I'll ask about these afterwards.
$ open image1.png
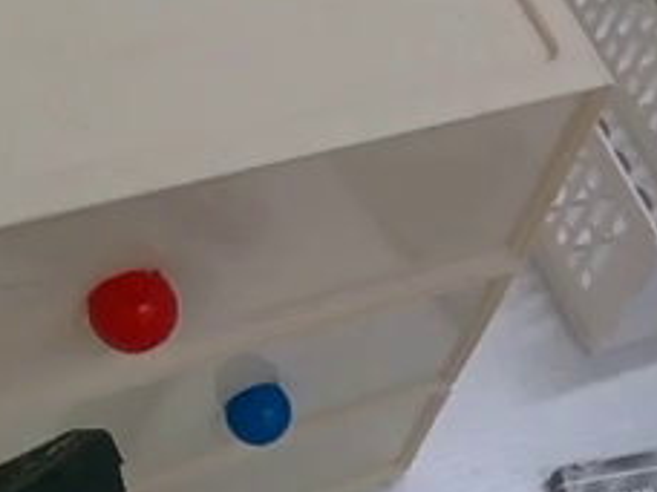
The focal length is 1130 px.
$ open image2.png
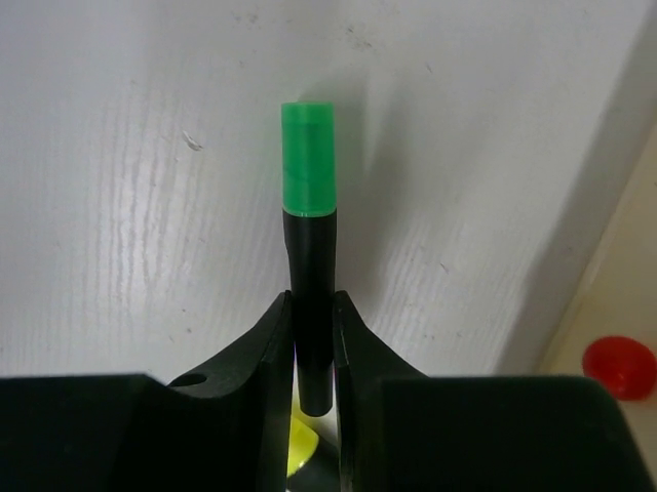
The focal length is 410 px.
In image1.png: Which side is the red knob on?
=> Left
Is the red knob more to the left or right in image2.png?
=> Right
